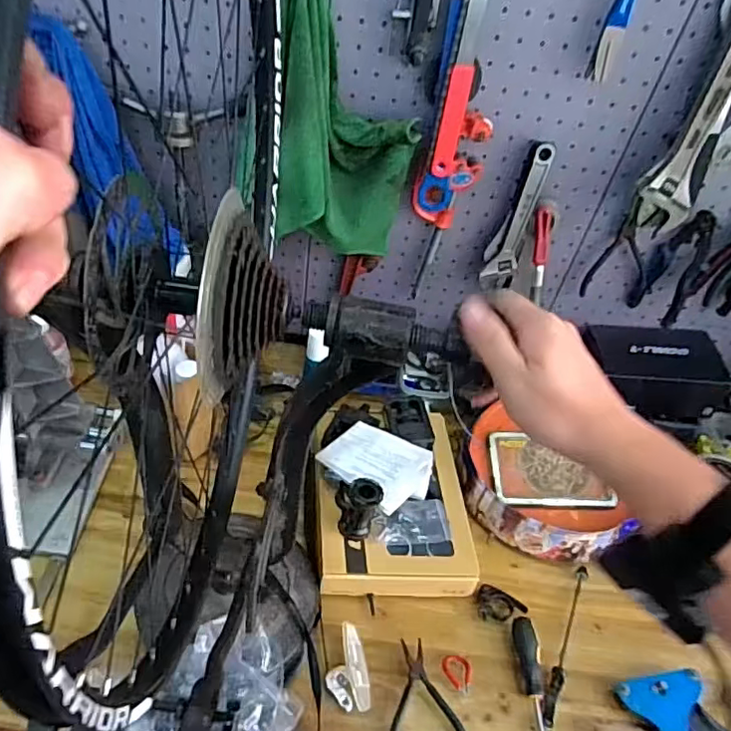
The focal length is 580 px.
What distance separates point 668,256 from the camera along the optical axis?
3.364ft

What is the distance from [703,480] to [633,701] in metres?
0.565

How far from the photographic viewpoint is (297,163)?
0.863 meters

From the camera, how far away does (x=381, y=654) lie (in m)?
0.745

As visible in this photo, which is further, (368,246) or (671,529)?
(368,246)

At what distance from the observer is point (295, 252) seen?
1.069 metres

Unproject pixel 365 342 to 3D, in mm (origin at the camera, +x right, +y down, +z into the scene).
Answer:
(-3, -13, 403)

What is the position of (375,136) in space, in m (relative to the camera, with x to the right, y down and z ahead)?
(0.006, -0.317, 0.881)

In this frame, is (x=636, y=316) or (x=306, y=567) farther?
(x=636, y=316)

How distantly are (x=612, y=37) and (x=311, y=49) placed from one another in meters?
0.382

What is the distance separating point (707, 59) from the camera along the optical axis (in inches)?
33.90

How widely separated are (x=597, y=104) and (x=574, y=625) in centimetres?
73.9

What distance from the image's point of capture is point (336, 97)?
35.60 inches

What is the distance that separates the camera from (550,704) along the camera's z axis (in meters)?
0.721

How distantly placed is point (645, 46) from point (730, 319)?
0.536 meters

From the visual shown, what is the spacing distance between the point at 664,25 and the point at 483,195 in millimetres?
289

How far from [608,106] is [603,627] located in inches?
29.02

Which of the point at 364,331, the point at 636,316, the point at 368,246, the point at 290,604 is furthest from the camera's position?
the point at 636,316

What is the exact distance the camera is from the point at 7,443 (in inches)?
5.98

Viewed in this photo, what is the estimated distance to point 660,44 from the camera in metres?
0.854

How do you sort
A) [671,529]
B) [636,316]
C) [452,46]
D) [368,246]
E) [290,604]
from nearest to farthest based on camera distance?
[671,529], [290,604], [452,46], [368,246], [636,316]

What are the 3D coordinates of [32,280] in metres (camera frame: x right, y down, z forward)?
(-0.095, -0.023, 0.158)

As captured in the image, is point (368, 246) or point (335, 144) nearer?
point (335, 144)
